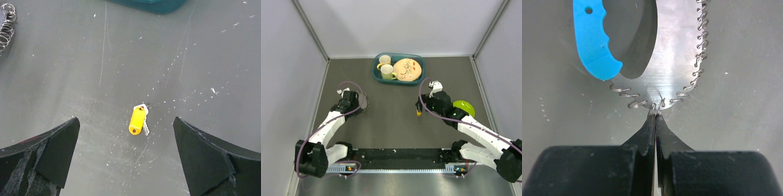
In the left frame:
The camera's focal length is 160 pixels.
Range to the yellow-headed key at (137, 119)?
10.8 inches

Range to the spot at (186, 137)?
4.7 inches

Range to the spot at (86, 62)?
12.5 inches

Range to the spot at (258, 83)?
9.8 inches

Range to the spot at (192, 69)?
10.8 inches

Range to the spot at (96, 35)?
12.6 inches

